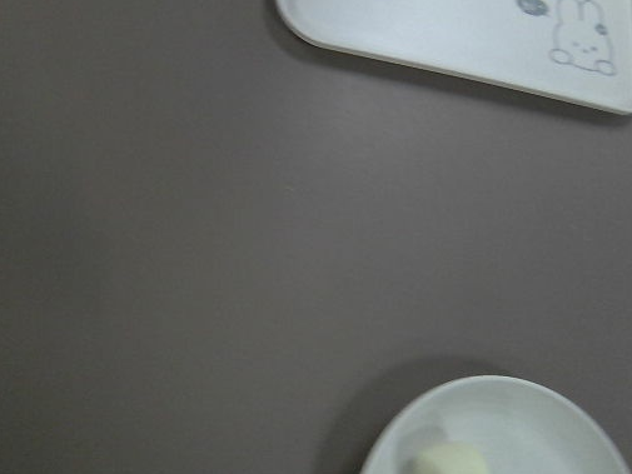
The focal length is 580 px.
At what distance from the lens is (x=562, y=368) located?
0.404 metres

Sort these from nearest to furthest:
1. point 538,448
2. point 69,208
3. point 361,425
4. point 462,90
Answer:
point 69,208 → point 361,425 → point 538,448 → point 462,90

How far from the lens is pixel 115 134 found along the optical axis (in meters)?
0.348

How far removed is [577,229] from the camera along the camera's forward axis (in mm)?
432

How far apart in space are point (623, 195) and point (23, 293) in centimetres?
42.2

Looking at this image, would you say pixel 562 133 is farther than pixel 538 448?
Yes

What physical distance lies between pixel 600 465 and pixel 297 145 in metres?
0.288

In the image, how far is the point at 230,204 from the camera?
0.359 m

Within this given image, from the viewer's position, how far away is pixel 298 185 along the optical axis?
0.375 m

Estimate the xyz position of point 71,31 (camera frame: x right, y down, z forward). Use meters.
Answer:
(-0.148, -0.124, 0.352)

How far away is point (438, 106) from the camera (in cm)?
41.9

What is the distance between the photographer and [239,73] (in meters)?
0.379

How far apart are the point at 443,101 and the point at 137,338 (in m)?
0.264

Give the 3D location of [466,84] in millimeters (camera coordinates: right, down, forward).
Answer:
(108, -110, 430)

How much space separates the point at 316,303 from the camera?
36.2cm

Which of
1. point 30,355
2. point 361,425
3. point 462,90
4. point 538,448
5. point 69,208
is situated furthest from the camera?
point 462,90

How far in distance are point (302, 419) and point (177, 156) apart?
0.579 ft

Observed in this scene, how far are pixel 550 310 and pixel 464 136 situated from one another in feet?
0.445

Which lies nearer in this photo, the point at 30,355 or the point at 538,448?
the point at 30,355

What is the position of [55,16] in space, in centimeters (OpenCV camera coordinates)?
(-15.7, -13.3, 35.2)

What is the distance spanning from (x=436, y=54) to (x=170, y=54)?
0.611 feet

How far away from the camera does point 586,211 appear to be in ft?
1.436

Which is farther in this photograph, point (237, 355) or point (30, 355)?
point (237, 355)
